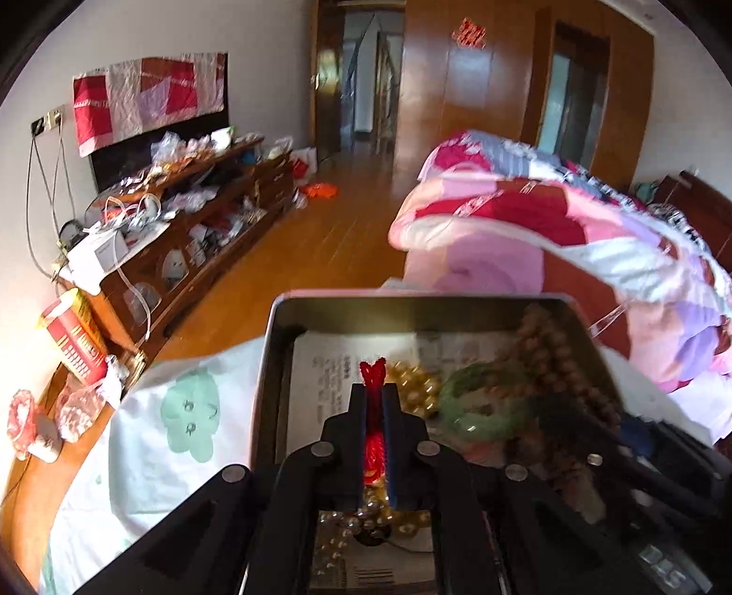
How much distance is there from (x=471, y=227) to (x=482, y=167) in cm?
61.2

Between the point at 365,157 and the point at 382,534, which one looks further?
the point at 365,157

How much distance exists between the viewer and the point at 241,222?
1.332 meters

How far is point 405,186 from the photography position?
2.346 metres

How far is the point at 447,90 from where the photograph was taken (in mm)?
2060

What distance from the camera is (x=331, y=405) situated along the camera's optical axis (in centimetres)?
15.6

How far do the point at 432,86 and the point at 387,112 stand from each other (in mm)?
1192

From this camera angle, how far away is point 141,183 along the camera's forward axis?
2.530 feet

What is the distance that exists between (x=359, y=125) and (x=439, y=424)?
4210 millimetres

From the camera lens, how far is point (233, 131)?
3.793 feet

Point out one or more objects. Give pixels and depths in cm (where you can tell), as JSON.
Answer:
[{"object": "gold beads", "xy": [414, 386], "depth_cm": 15.6}, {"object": "cluttered low cabinet", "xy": [195, 220], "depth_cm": 98.6}, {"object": "green bangle", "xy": [479, 398]}, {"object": "red knotted cord", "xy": [373, 373]}]

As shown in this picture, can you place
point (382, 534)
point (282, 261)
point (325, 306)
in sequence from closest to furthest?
point (382, 534), point (325, 306), point (282, 261)

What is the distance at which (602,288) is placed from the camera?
0.341m

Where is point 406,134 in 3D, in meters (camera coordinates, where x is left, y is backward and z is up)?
(-0.387, -2.470, 1.607)

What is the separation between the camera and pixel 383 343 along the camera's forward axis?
18.7cm

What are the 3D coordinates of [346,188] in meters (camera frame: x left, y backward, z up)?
(0.154, -2.187, 0.877)

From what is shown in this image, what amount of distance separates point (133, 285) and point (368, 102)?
145.74 inches

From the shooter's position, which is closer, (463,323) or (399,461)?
(399,461)
